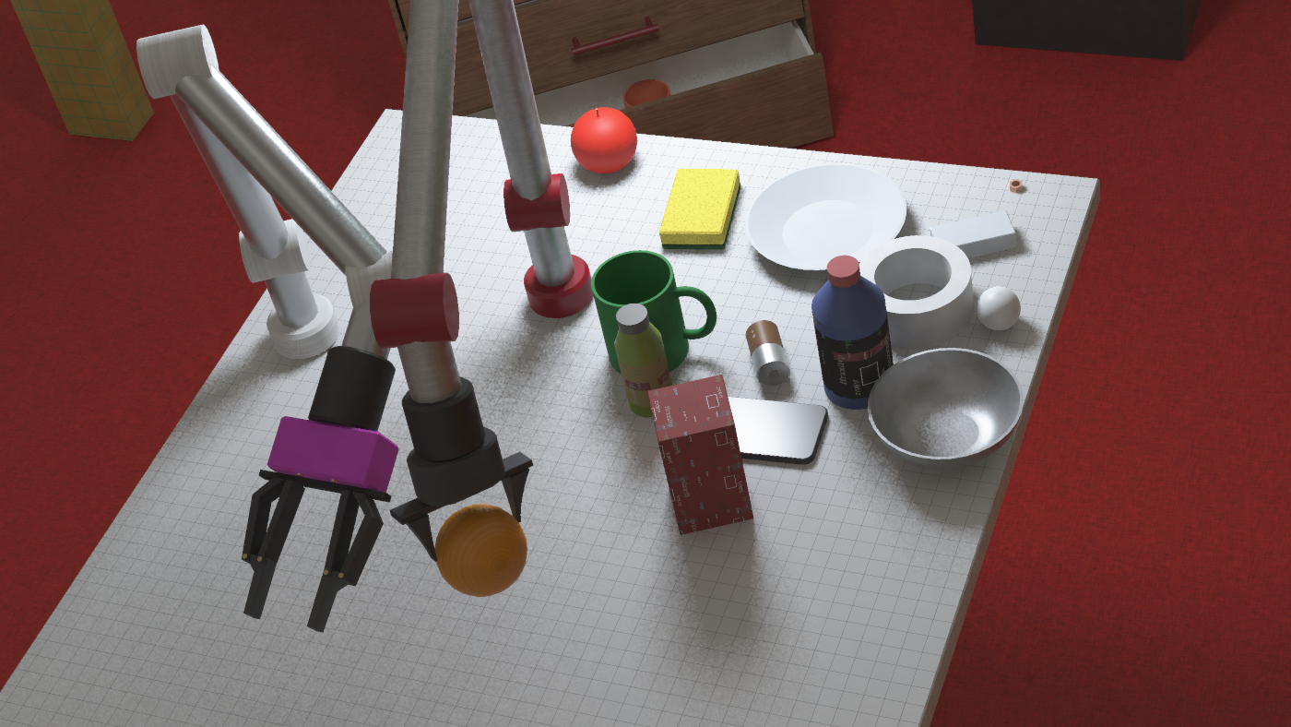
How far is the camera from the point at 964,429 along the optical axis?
210.6cm

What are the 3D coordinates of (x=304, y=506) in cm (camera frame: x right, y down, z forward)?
(-33.2, 14.0, 218.4)

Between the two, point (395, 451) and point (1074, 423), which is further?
point (1074, 423)

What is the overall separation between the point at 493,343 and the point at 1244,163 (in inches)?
58.00

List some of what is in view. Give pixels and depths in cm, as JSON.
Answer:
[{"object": "mug", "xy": [651, 292], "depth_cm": 225.5}, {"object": "ball", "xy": [998, 308], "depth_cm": 216.7}]

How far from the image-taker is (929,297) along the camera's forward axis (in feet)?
7.142

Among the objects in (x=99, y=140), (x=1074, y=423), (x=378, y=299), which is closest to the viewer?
(x=378, y=299)

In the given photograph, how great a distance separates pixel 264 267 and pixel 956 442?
2.340 ft

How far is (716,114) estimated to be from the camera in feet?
11.225

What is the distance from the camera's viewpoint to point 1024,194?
2.334 m

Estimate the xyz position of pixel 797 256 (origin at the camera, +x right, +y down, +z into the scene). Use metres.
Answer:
(0.157, -0.110, 2.315)

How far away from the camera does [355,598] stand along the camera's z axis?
2088 millimetres

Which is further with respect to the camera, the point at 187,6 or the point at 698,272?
the point at 187,6

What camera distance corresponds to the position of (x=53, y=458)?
328.8 centimetres

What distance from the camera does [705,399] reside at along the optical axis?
201.6 centimetres

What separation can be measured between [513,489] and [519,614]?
0.269 metres

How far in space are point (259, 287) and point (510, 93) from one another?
1426 millimetres

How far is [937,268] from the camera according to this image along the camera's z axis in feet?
7.340
